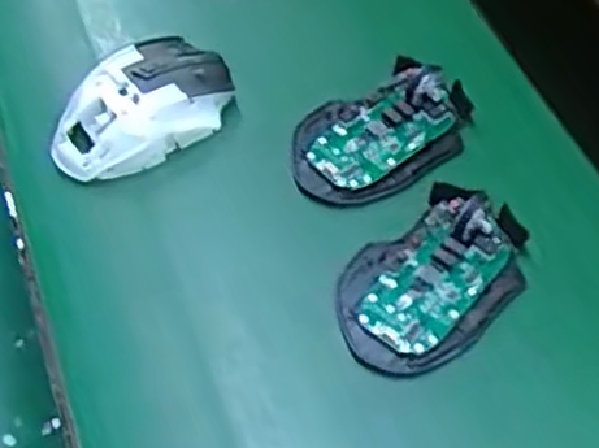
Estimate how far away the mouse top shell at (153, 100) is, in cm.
54.8
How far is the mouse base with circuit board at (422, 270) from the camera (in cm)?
48.5
